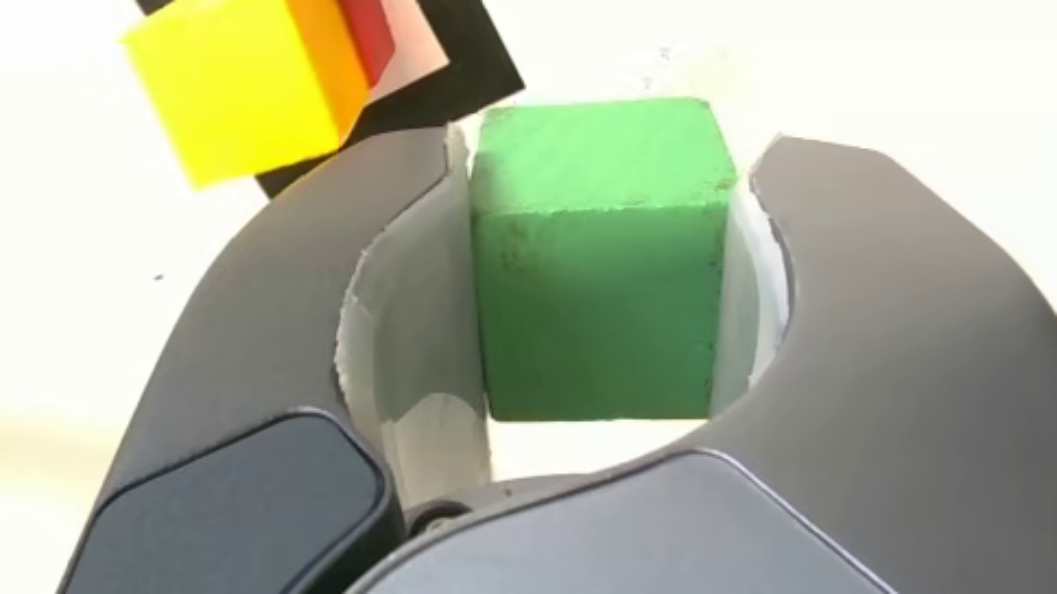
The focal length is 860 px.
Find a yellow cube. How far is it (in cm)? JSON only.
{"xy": [247, 64], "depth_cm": 19.0}
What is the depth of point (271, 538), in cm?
6.5
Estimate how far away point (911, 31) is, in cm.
25.9
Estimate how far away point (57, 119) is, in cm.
28.8
